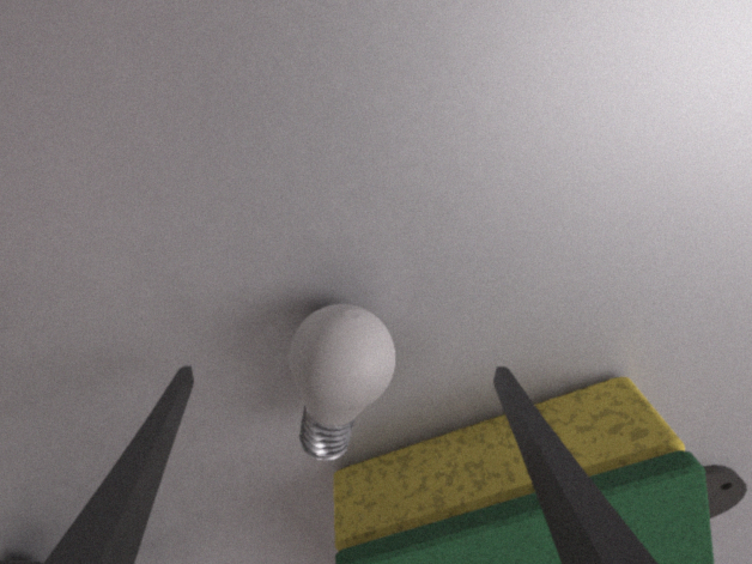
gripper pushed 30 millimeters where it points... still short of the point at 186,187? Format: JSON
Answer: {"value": false}
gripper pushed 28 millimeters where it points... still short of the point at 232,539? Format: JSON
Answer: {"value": false}
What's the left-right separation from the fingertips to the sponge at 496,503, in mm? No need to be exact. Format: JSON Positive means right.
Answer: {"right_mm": 40}
